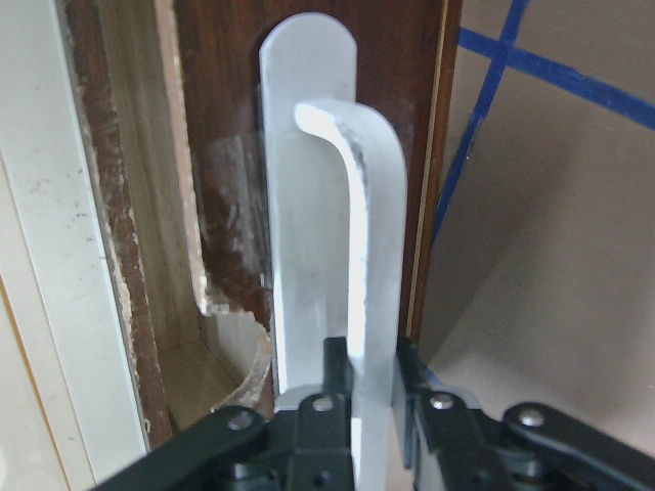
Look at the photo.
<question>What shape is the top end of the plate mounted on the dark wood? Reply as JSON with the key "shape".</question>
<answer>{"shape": "rounded"}</answer>
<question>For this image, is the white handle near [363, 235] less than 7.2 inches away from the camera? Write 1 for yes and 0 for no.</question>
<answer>1</answer>
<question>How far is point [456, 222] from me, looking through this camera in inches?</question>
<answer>Estimated at 12.3 inches.</answer>
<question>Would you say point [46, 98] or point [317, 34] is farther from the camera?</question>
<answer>The farther one is point [46, 98].</answer>
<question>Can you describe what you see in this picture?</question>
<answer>My black gripper is at a pale metal lever handle on a dark wooden door with a broken, chipped edge, and blue tape lines cross the brownish floor to the right.</answer>
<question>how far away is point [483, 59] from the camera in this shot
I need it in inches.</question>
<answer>Estimated at 10.5 inches.</answer>
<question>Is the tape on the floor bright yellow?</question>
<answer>No, it's blue.</answer>
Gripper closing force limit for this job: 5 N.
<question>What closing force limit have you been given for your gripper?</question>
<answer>5 N</answer>
